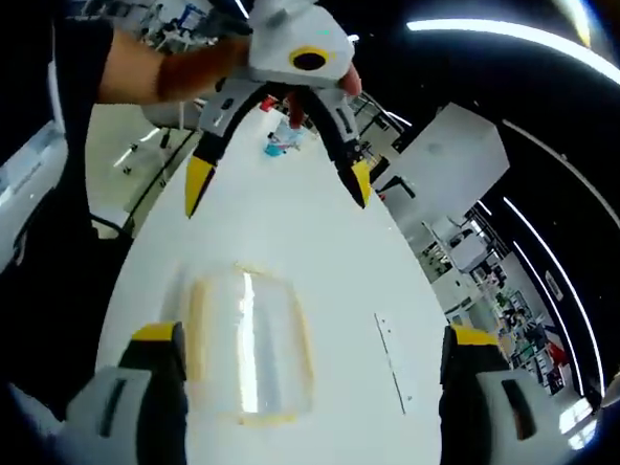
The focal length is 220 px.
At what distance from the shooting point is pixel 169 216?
350mm

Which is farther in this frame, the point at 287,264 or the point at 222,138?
the point at 287,264

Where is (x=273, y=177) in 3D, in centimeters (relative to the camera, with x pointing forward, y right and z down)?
(72.1, -12.1, -18.5)

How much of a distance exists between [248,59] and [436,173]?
3.25 m

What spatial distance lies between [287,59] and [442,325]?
1.04 metres

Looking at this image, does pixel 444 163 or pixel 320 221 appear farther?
pixel 444 163

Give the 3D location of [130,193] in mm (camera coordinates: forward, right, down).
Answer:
(1045, -1145, -251)

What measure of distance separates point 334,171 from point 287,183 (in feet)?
1.97

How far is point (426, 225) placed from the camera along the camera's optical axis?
260.9 cm

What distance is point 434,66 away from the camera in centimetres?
228.0

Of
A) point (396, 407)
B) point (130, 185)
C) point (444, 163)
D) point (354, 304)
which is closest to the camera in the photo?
point (396, 407)

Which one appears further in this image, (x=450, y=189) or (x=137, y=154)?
(x=450, y=189)

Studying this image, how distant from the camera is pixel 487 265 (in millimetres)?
5039

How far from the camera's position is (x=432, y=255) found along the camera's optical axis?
455.1 centimetres

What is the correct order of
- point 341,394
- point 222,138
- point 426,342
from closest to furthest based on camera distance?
point 222,138 → point 341,394 → point 426,342

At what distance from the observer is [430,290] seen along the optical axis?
0.97 m

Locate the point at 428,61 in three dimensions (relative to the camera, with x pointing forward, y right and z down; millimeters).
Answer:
(2264, 1838, -2662)

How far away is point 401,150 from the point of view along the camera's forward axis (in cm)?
370.1

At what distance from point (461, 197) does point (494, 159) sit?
0.90 meters

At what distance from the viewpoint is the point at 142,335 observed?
0.07 metres

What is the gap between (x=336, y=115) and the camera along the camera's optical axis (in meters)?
0.18

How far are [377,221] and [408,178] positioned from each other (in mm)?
2381

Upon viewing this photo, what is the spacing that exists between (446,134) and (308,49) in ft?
11.78
